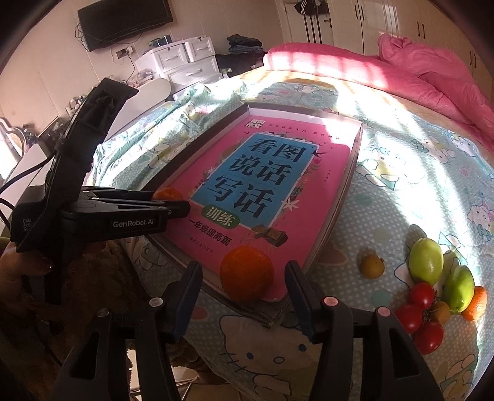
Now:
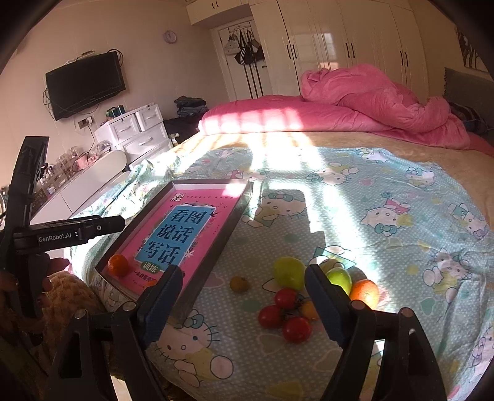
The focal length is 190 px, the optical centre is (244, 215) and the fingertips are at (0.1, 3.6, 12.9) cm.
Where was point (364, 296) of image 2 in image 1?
[478, 307]
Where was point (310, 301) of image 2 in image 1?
[444, 303]
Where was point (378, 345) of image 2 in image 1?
out of view
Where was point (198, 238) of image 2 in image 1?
[302, 183]
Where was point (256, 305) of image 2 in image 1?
[387, 300]
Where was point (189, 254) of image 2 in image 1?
[290, 204]
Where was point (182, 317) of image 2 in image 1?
[282, 309]
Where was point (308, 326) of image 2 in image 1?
[443, 335]
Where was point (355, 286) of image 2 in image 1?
[475, 293]
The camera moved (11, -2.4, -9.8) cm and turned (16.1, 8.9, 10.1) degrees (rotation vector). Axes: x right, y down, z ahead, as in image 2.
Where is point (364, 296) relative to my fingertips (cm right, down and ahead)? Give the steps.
Same point in image 1: (478, 307)
Lens distortion: too large to triangulate
Depth by eye ≈ 16.0 cm
Right of the camera ≈ 12.9 cm
Down from the camera ≈ 8.7 cm
Offset = (right, down, depth) − fingertips = (12.9, 8.7, 16.0) − (0.1, 3.6, 12.9) = (12.8, 5.1, 3.1) cm
Between the fingers? no
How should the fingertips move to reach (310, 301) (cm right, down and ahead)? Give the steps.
Same point in image 1: (444, 303)
Lens distortion: too large to triangulate
Depth by eye ≈ 19.1 cm
Right of the camera ≈ 7.4 cm
Down from the camera ≈ 9.7 cm
Offset = (right, down, depth) − fingertips = (7.4, 9.7, 19.1) − (0.1, 3.6, 12.9) = (7.3, 6.1, 6.2) cm
Between the fingers? no
